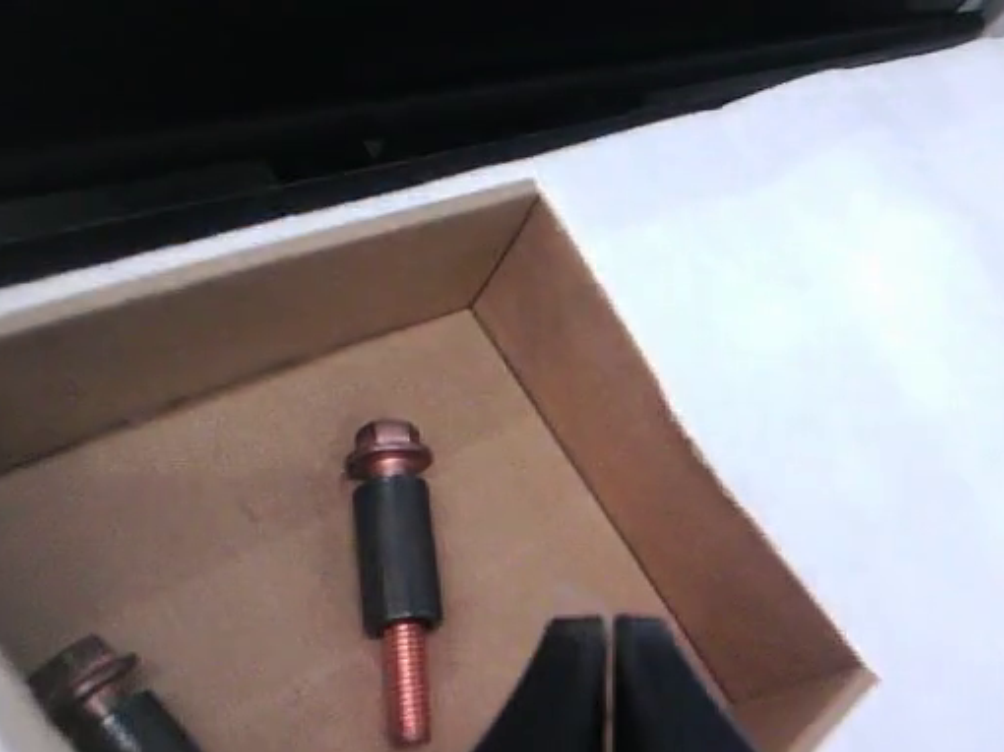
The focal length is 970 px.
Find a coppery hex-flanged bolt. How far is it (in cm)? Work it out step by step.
Location: (402, 609)
Edges: (386, 419), (407, 747)
Apparent size = √((407 − 386)² + (747 − 419)²) = 329 px
Real size ≈ 7.4 cm
Distance = focal length × real size / apparent size = 970 × 7.4 / 329 = 21.8 cm
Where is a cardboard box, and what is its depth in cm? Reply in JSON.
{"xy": [166, 422], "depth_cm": 21.8}
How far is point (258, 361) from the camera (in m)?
0.225
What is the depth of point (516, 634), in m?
0.239
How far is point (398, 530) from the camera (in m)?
0.216
